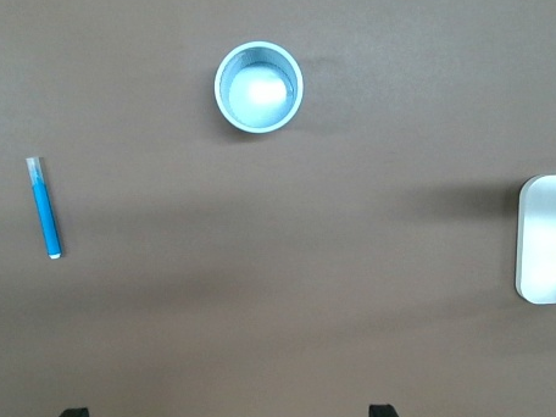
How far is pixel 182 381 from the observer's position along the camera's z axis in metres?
0.645

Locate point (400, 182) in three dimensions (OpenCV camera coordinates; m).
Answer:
(0.154, -0.032, 0.603)

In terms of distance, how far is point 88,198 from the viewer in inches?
23.62

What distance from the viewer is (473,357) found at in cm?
64.5

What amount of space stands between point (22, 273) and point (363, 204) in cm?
46.2

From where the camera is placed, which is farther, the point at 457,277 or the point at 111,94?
the point at 457,277

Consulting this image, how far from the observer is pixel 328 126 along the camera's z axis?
591mm

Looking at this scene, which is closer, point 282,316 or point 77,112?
point 77,112

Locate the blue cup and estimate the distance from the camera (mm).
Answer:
(220, 85), 493 mm

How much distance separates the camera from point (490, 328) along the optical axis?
638 millimetres

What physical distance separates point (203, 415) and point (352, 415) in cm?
21.5

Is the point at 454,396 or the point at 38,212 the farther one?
the point at 454,396

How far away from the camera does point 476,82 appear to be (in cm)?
58.4

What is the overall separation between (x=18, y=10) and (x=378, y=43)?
0.428 m

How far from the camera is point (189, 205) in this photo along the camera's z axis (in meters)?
0.604

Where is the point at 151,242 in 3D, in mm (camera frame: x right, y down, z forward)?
(-165, 44, 611)

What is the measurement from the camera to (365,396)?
0.653 metres

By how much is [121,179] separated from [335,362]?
1.240 ft
